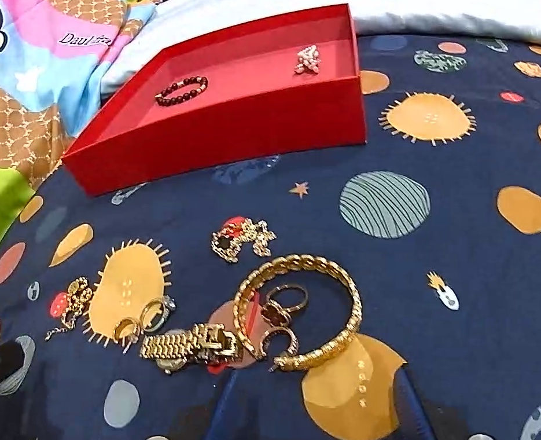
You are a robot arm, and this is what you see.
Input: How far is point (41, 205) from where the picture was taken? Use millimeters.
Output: 337 millimetres.
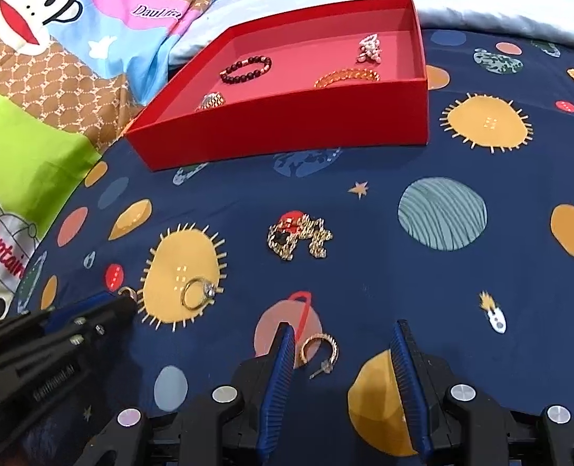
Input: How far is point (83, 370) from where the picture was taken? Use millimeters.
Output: 114 millimetres.
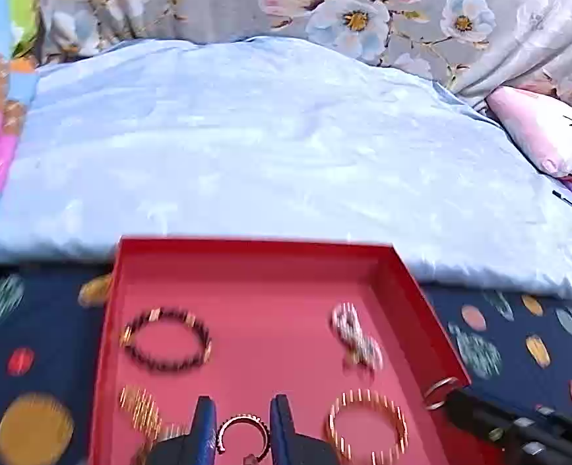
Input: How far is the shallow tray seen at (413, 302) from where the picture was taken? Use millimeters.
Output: 322 millimetres.
